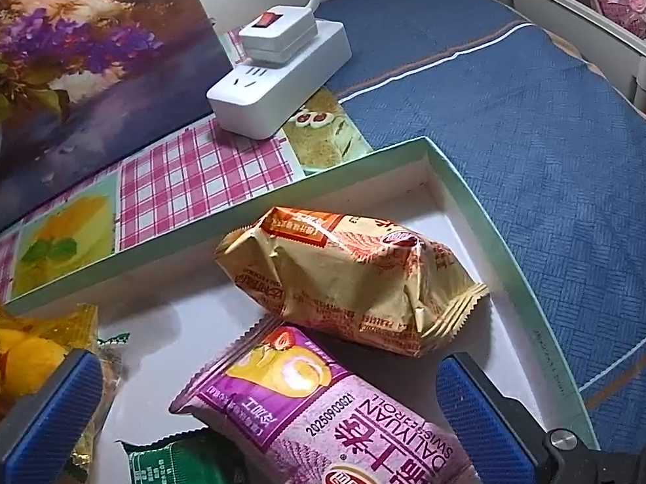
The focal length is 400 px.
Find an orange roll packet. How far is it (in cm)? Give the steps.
Pixel: (358, 279)
Opposite edges: (332, 334), (368, 218)
Size in the image = √((368 − 332)² + (334 − 218)²) = 121 px
Real size ≈ 4.4 cm
Depth = focal length × real size / size in the image = 400 × 4.4 / 121 = 14.5 cm
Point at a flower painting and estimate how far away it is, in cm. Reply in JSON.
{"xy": [2, 25], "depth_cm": 23.7}
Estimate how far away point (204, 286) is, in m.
0.209
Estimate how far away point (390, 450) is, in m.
0.104
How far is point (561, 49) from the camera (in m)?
0.215
